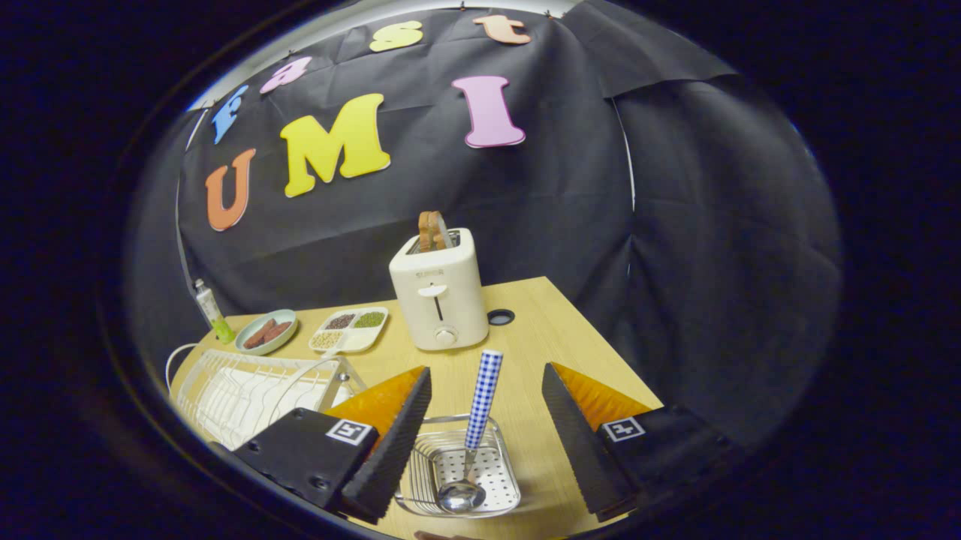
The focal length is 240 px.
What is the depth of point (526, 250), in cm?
66.3
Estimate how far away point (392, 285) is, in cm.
63.8
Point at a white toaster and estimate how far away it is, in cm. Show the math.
Pixel: (435, 276)
Endpoints: (398, 299), (480, 283)
Apparent span = √((480 − 398)² + (299 − 283)²) = 84 px
True span ≈ 11.6 cm
Distance = focal length × true span ÷ apparent span = 240 × 11.6 ÷ 84 = 33.1 cm
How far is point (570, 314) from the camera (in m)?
0.420
